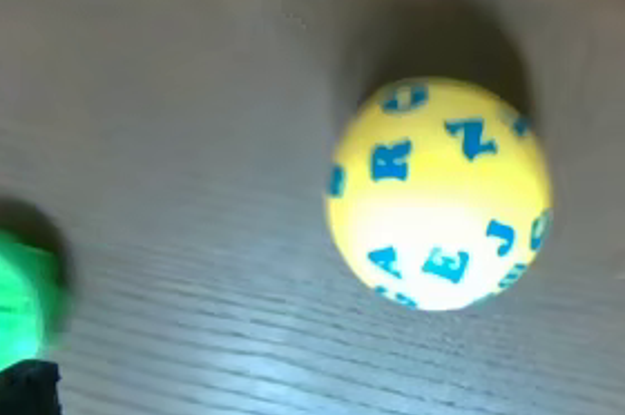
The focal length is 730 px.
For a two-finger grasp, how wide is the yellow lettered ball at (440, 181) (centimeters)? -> 6.1 cm
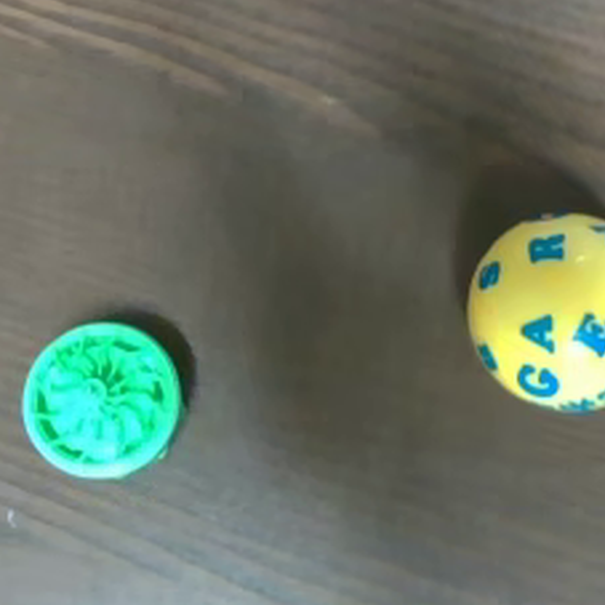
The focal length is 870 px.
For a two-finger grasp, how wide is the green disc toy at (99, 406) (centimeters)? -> 5.2 cm
